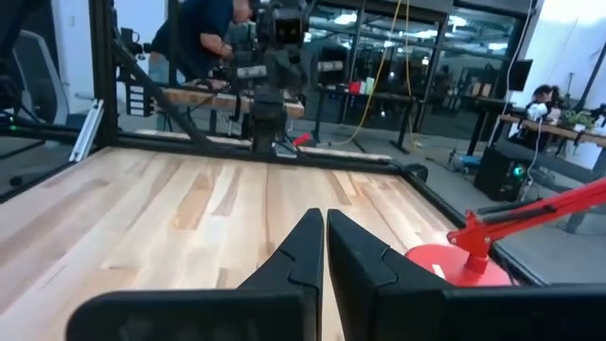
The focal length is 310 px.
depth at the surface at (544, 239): 2.61 m
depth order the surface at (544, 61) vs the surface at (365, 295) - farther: The surface at (544, 61)
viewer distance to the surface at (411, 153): 4.43 m
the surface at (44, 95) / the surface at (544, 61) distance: 5.55 m
